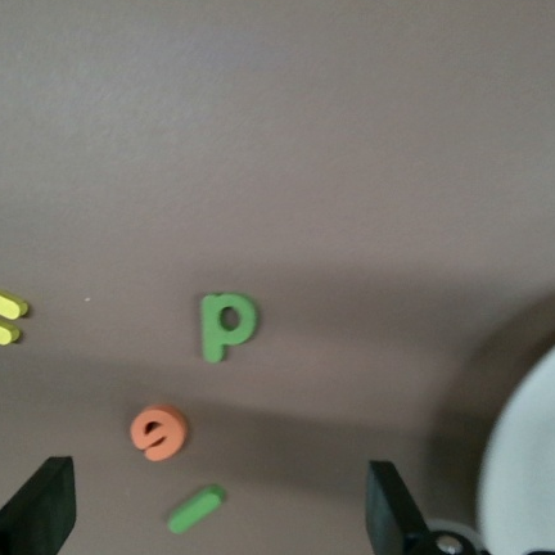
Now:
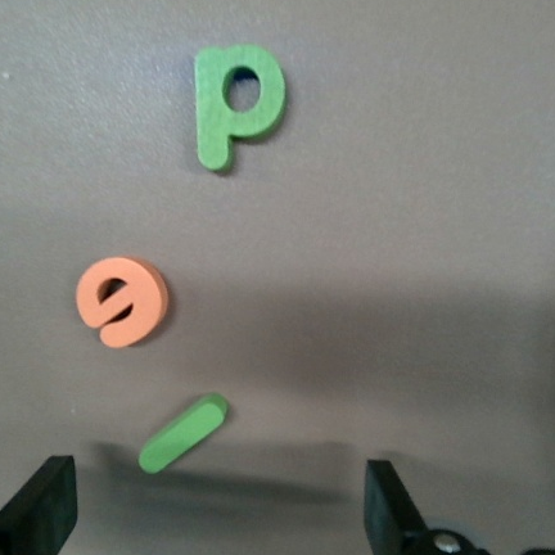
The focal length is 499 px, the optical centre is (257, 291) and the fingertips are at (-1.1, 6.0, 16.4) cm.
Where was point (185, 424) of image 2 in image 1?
[198, 504]
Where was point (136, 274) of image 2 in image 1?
[168, 419]
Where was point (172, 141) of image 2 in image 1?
[187, 345]
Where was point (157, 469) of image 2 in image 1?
[180, 530]
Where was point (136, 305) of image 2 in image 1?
[167, 436]
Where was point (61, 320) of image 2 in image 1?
[118, 444]
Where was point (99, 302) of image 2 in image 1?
[144, 435]
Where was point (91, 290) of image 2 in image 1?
[140, 428]
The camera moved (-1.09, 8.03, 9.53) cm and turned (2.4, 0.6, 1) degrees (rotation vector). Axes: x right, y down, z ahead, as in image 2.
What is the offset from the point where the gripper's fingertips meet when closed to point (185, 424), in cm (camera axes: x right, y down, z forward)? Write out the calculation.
In image 1: (198, 504)
Lens distortion: small
Corrected for the turn = (198, 504) rotated by (-2.4, -0.6, -1) degrees = (196, 531)
Parallax in y = 531 - 424 = 107 px
Pixels from centre = 531 - 291 = 240 px
Depth = (focal length * move down - pixels from centre * move ahead) / parallax = (499 * 8.03 - 240 * 9.53) / 107 = (4006.97 - 2287.2) / 107 = 1719.77 / 107 = 16.1 cm
Right of the camera = (x - centre x) * depth / focal length = (185 - 257) * 16.1 / 499 = -2.3 cm
Down from the camera = (y - centre y) * depth / focal length = (424 - 291) * 16.1 / 499 = 4.3 cm
From the fingertips = (right, down, depth) - fingertips = (-2.3, 4.3, 16.1) - (-1.1, 6.0, 16.4) = (-1.2, -1.7, -0.3) cm
Between the fingers? maybe
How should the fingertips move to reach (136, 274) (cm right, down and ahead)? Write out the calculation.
In image 1: (168, 419)
Lens distortion: small
Corrected for the turn = (168, 419) rotated by (-2.4, -0.6, -1) degrees = (164, 443)
Parallax in y = 443 - 274 = 169 px
Pixels from centre = 443 - 291 = 152 px
Depth = (focal length * move down - pixels from centre * move ahead) / parallax = (499 * 8.03 - 152 * 9.53) / 169 = (4006.97 - 1448.56) / 169 = 2558.41 / 169 = 15.1 cm
Right of the camera = (x - centre x) * depth / focal length = (136 - 257) * 15.1 / 499 = -3.7 cm
Down from the camera = (y - centre y) * depth / focal length = (274 - 291) * 15.1 / 499 = -0.5 cm
From the fingertips = (right, down, depth) - fingertips = (-3.7, -0.5, 15.1) - (-1.1, 6.0, 16.4) = (-2.6, -6.5, -1.3) cm
Between the fingers? no
